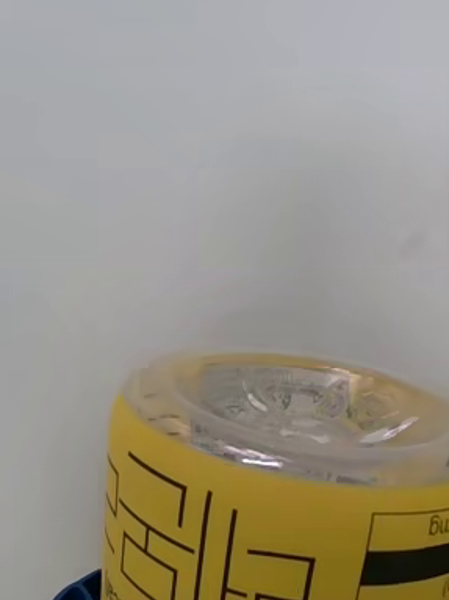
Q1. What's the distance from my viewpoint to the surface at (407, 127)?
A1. The depth is 22.7 cm.

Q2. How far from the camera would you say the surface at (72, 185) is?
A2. Estimated at 19.9 cm.

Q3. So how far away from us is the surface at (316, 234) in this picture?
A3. Close to 21.3 cm.

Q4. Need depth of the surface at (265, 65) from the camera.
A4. Close to 21.8 cm.

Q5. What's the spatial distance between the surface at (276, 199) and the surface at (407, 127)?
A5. Around 5.9 cm.

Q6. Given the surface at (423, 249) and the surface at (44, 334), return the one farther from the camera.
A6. The surface at (423, 249) is further away.

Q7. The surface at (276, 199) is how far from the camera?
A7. 21.2 cm.

